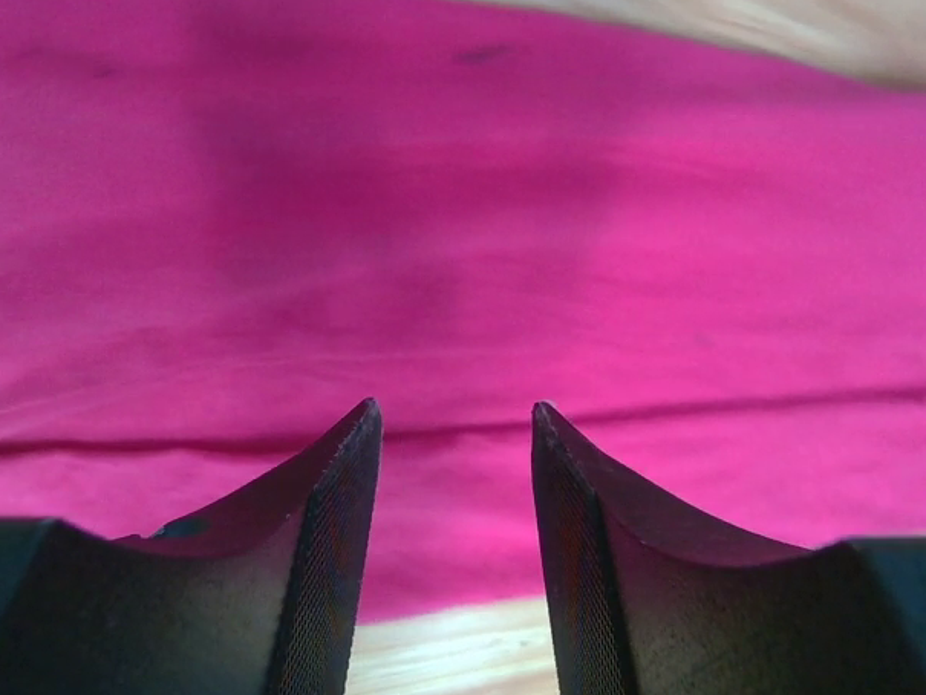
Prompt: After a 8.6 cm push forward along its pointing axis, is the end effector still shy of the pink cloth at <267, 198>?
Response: no

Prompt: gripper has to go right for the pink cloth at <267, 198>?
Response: no

